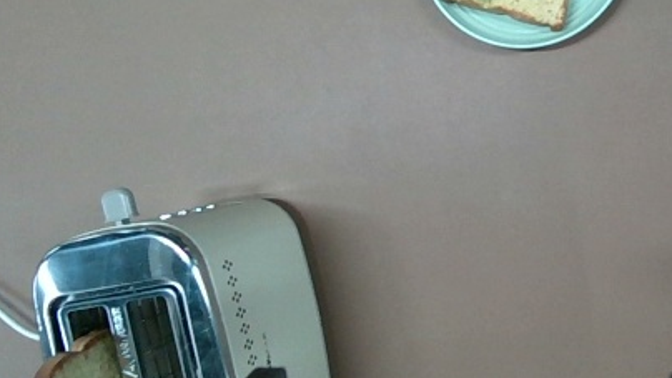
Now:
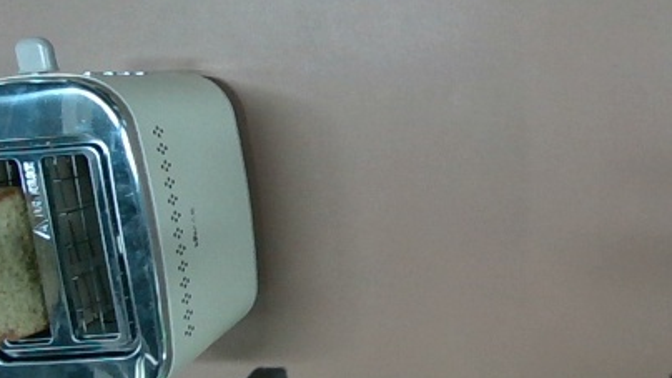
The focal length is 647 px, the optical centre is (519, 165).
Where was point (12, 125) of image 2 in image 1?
[100, 275]
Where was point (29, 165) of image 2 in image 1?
[116, 310]
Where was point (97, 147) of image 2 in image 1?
[173, 288]
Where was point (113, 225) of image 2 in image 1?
[192, 360]
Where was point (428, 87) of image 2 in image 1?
[478, 188]
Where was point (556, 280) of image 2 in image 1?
[625, 368]
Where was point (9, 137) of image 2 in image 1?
[98, 286]
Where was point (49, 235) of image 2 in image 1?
[136, 374]
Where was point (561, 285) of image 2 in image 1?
[631, 373]
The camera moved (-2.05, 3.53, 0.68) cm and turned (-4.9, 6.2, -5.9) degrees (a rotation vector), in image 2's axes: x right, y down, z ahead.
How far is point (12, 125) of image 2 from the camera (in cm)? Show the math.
Match in image 1: (100, 275)
Lens distortion: small
With the camera's turn undone = (100, 275) rotated by (4.9, -6.2, 5.9) degrees = (-10, 175)
Disparity in y = 175 - 125 = 50 px
Pixels from centre = 175 - 165 = 10 px
Depth = (focal length × move down - pixels from centre × move ahead) / disparity = (647 × 3.53 - 10 × 0.68) / 50 = (2283.91 - 6.8) / 50 = 2277.11 / 50 = 45.5 cm
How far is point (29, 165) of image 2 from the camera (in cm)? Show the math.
Match in image 1: (116, 310)
Lens distortion: small
With the camera's turn undone = (116, 310) rotated by (4.9, -6.2, 5.9) degrees = (7, 214)
Disparity in y = 214 - 165 = 49 px
Pixels from centre = 214 - 165 = 49 px
Depth = (focal length × move down - pixels from centre × move ahead) / disparity = (647 × 3.53 - 49 × 0.68) / 49 = (2283.91 - 33.32) / 49 = 2250.59 / 49 = 45.9 cm
